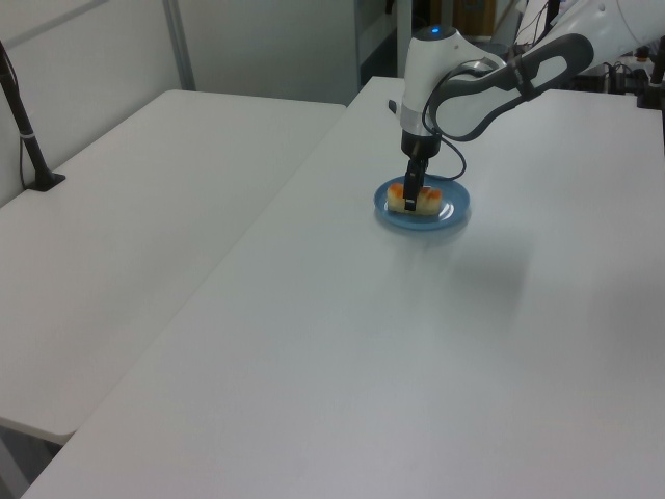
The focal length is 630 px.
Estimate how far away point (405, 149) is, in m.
1.19
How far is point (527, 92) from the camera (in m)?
0.94
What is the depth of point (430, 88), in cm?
108.3
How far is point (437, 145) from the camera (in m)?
1.18
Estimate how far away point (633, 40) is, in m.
0.89
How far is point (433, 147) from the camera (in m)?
1.18
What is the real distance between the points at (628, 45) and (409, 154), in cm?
41.7
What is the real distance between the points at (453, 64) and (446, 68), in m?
0.01
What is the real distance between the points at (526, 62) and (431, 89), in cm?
19.7
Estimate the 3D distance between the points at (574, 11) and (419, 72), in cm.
26.2
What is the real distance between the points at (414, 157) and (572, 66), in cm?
35.4
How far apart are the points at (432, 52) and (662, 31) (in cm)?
33.7
